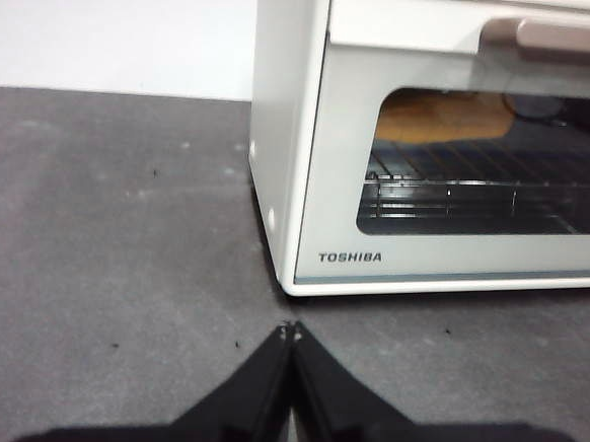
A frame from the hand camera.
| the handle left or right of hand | right |
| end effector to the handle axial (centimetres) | 11.0 |
